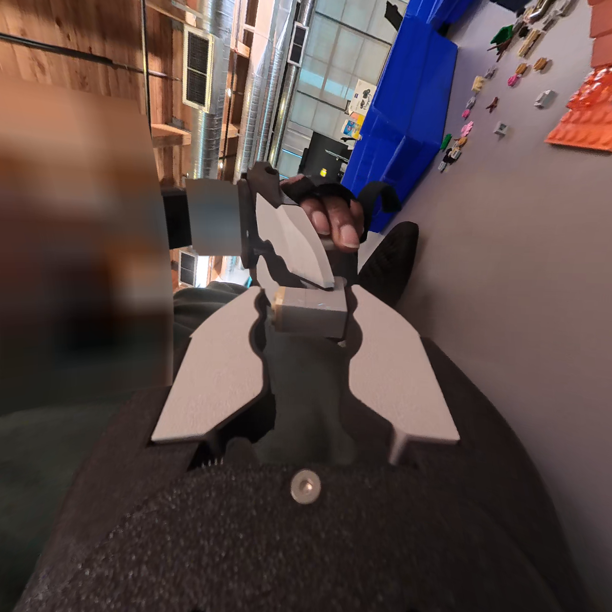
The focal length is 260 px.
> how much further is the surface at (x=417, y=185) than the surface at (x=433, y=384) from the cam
approximately 29.8 centimeters
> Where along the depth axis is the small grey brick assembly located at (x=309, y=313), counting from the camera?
approximately 11.6 centimeters
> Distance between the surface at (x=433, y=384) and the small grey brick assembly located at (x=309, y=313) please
approximately 5.8 centimeters
